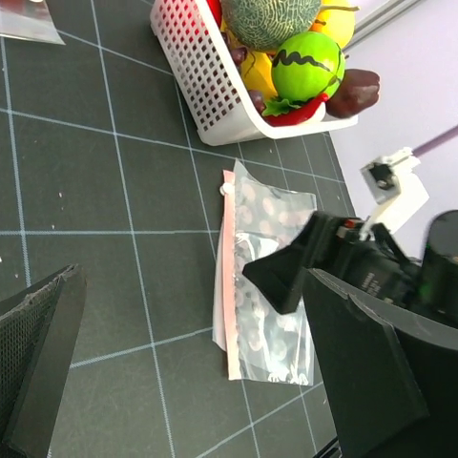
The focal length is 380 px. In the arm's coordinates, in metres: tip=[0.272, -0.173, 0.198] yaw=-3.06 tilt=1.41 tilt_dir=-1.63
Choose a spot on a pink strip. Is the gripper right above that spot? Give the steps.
Pink strip: pixel (230, 176)
Spot straight below the gripper: (27, 342)
Gap right in the image ≈ 0.210 m
Gap up in the image ≈ 0.240 m
Image right, in the arm's axes = (cos(yaw), sin(yaw)) = (cos(-3.06), sin(-3.06)) = (-0.997, -0.082)
Image up, in the arm's axes = (-sin(yaw), cos(yaw)) = (0.082, -0.997)
Move = gap right * image right + gap up * image up = 0.210 * (-0.997, -0.082) + 0.240 * (0.082, -0.997) = (-0.190, -0.257) m
Goal = tip + move = (0.272, -0.173) + (-0.190, -0.257) = (0.082, -0.430) m
Distance to move = sqrt((-0.190)^2 + (-0.257)^2) = 0.320 m
Lined up (within 0.02 m)? 0.320 >= 0.02, so no
